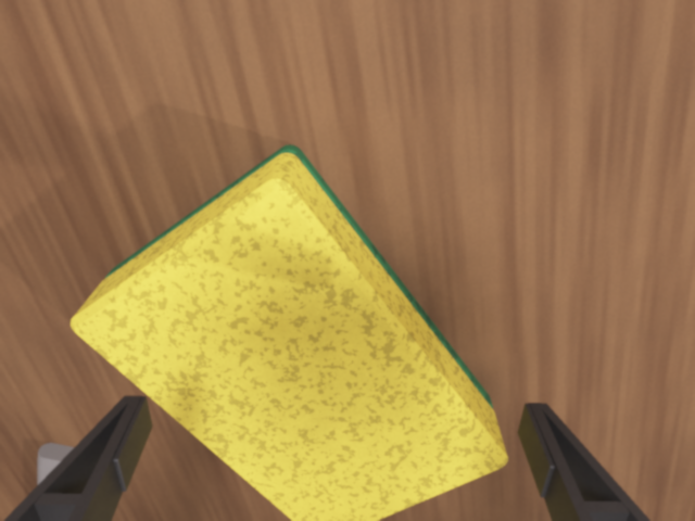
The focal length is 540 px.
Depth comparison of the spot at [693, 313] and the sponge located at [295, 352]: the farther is the spot at [693, 313].
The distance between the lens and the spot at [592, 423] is 18.6 cm.
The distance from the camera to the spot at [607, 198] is 14.6 cm.
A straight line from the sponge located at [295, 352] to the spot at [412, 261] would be 4.3 cm long.
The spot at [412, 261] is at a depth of 15.6 cm.
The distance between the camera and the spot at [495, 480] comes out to 20.1 cm.
